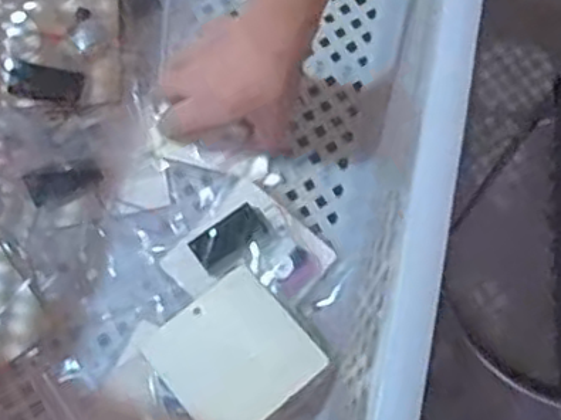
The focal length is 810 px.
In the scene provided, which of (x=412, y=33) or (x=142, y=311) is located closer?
(x=142, y=311)

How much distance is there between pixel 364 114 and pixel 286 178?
0.09 m

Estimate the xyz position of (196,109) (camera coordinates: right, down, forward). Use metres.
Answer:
(-0.063, -0.075, 0.601)

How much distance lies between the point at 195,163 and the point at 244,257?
0.312 feet

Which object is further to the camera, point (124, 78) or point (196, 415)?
point (124, 78)

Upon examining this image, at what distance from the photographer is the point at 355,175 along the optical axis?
25.92 inches

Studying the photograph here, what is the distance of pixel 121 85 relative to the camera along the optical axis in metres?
0.67

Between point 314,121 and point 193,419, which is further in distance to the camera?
point 314,121

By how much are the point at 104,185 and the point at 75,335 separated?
0.12 metres

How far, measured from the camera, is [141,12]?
68.4cm

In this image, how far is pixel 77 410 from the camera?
1.993 ft

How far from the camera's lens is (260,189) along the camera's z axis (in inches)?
25.26

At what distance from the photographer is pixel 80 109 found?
66.5 centimetres

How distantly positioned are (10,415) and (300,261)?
0.25 metres

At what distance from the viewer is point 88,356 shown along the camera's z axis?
0.62m

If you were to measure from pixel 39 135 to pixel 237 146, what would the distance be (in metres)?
0.17

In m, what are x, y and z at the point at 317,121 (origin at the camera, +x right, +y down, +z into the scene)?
(0.031, -0.074, 0.675)

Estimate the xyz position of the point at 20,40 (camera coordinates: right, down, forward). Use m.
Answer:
(-0.218, -0.142, 0.669)

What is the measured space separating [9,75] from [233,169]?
201 mm

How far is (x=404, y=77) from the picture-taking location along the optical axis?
2.249ft

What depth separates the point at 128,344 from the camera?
617 mm
